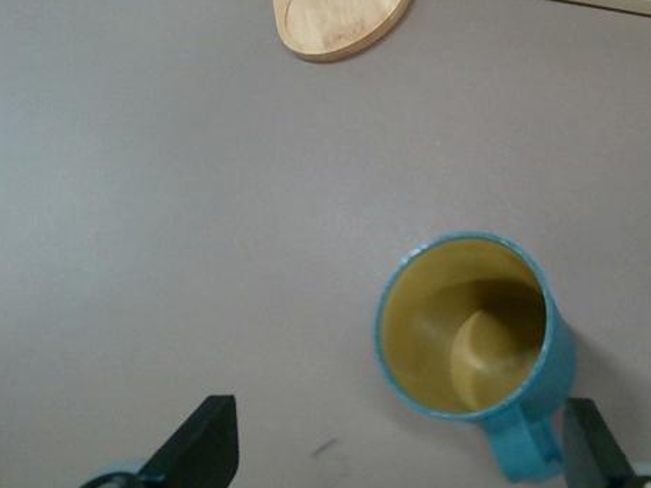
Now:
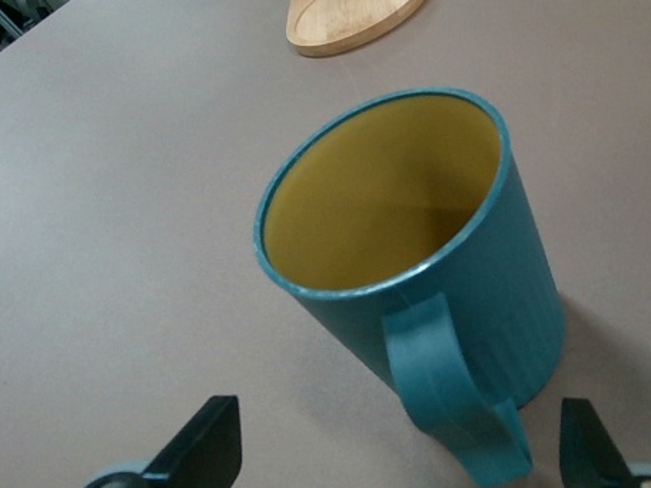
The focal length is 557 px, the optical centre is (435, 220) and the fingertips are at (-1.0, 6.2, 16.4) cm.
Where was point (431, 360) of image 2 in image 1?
[517, 449]
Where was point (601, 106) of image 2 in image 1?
[590, 147]
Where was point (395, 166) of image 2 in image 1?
[451, 269]
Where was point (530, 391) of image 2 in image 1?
[554, 405]
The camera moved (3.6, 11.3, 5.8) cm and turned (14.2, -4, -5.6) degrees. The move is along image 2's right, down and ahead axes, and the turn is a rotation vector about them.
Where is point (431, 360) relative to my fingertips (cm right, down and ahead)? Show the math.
In image 1: (517, 449)
Lens distortion: small
Corrected for the turn = (517, 449) rotated by (-14.2, 4, 5.6) degrees = (539, 648)
Shift in y = 648 - 360 = 288 px
Pixels from centre = 648 - 220 = 428 px
Depth = (focal length × move down - pixels from centre × move ahead) / shift = (557 × 11.3 - 428 × 5.8) / 288 = (6294.1 - 2482.4) / 288 = 3811.7 / 288 = 13.2 cm
Right of the camera = (x - centre x) × depth / focal length = (431 - 435) × 13.2 / 557 = -0.1 cm
Down from the camera = (y - centre y) × depth / focal length = (360 - 220) × 13.2 / 557 = 3.3 cm
Offset = (right, down, depth) - fingertips = (-0.1, 3.3, 13.2) - (-1.0, 6.2, 16.4) = (0.9, -2.9, -3.2) cm
If I closed now, would that point be between the fingertips? no
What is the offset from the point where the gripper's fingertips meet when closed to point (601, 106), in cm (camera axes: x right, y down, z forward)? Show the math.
In image 1: (590, 147)
Lens distortion: small
Corrected for the turn = (590, 147) rotated by (-14.2, 4, 5.6) degrees = (633, 303)
Shift in y = 303 - 106 = 197 px
Pixels from centre = 303 - 220 = 83 px
Depth = (focal length × move down - pixels from centre × move ahead) / shift = (557 × 11.3 - 83 × 5.8) / 197 = (6294.1 - 481.4) / 197 = 5812.7 / 197 = 29.5 cm
Right of the camera = (x - centre x) × depth / focal length = (601 - 435) × 29.5 / 557 = 8.8 cm
Down from the camera = (y - centre y) × depth / focal length = (106 - 220) × 29.5 / 557 = -6.0 cm
Offset = (right, down, depth) - fingertips = (8.8, -6.0, 29.5) - (-1.0, 6.2, 16.4) = (9.8, -12.2, 13.1) cm
If I closed now, would that point be between the fingertips? no
